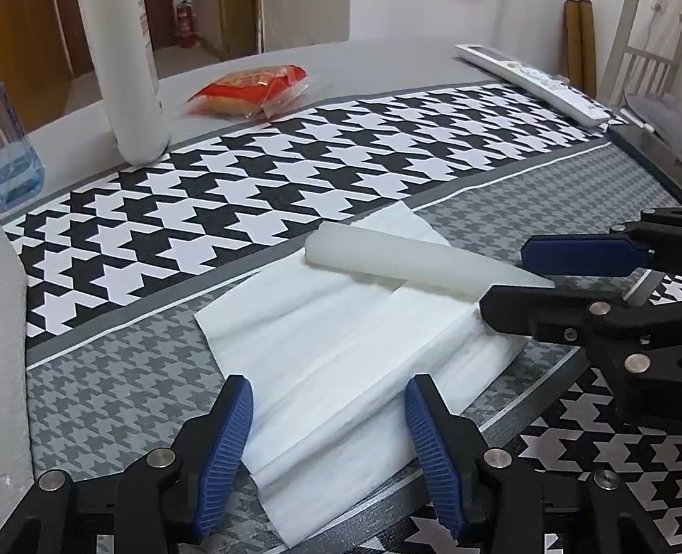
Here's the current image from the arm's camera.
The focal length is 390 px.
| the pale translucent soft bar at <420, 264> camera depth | 154 mm |
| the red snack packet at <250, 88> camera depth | 245 mm |
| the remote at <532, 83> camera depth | 314 mm |
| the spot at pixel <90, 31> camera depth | 144 mm |
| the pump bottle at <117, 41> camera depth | 154 mm |
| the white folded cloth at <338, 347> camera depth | 132 mm |
